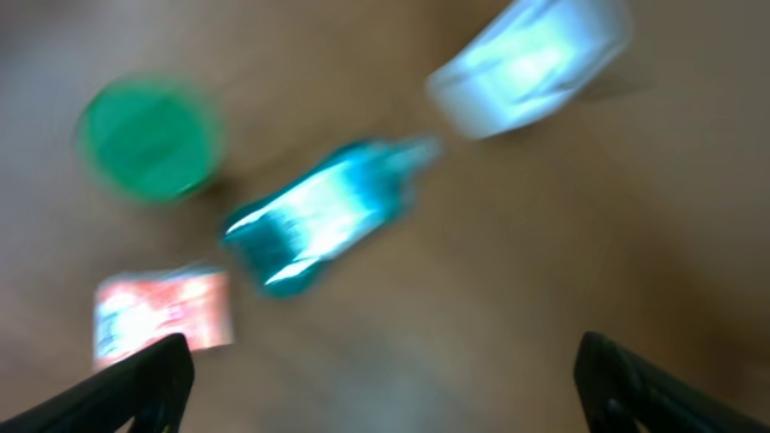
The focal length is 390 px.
### How far must you still advance to be level with the green lid @ (146,130) (centimetres)? Roughly is fine.
14

### In the hand cam, gripper up or down to aim squarely at the green lid @ (146,130)?
up

### is the green lid @ (146,130) on the gripper's right side
No

